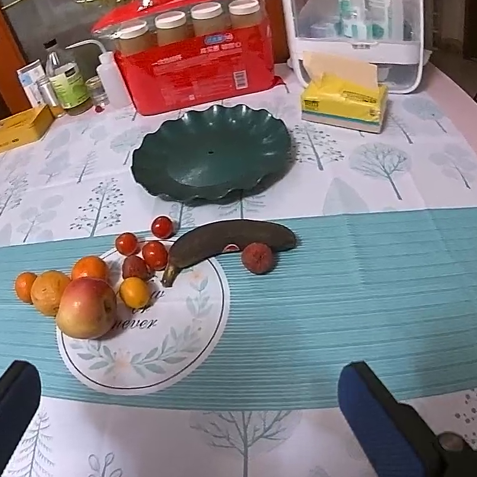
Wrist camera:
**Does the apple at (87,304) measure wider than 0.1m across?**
no

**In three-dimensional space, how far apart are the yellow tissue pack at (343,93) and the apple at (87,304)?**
0.477m

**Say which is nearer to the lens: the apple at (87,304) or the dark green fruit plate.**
the apple

